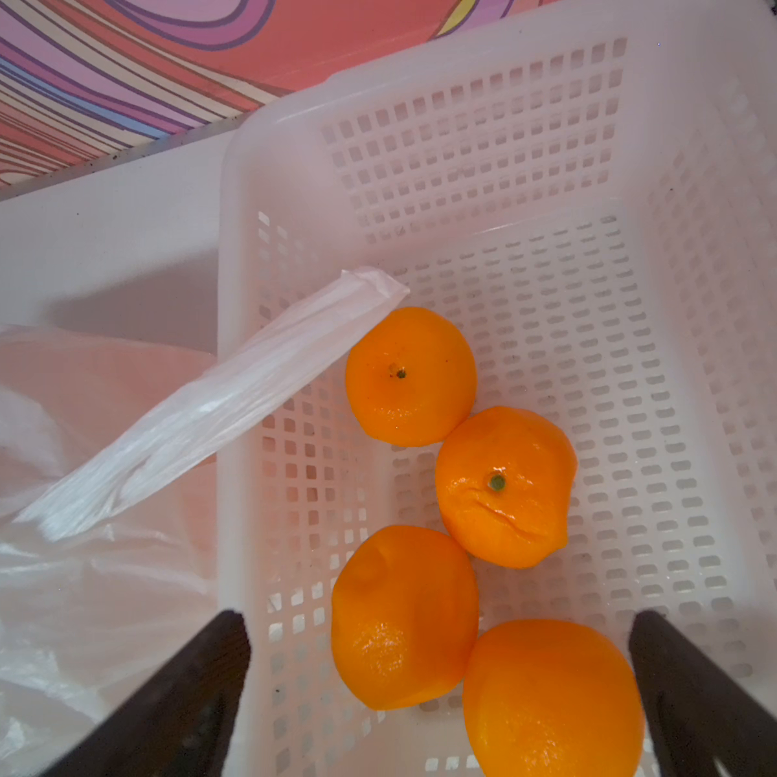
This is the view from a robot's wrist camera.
wrist-cam end effector alignment to the white perforated basket at (711, 338):
Right 6 inches and up 0 inches.
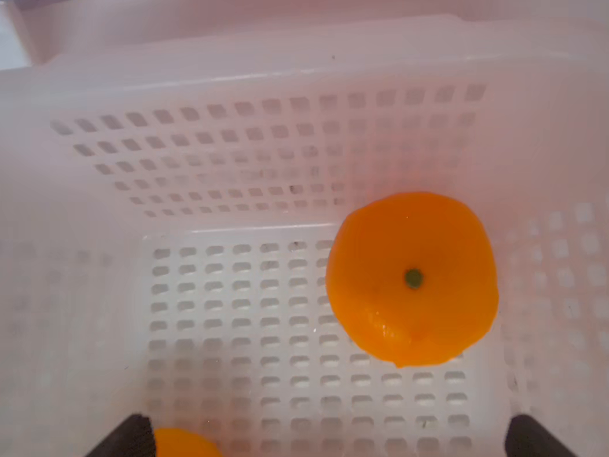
wrist-cam end effector alignment to the white basket at (332, 48):
Right 0 inches and up 3 inches.
